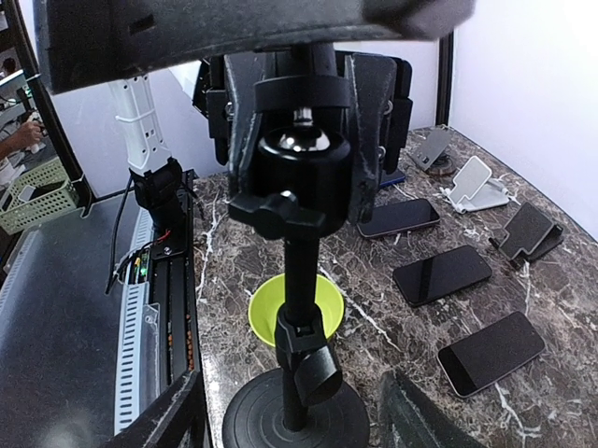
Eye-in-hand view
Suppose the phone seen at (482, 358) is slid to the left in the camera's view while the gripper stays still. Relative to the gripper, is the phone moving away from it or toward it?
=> toward it
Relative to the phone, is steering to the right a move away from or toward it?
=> toward
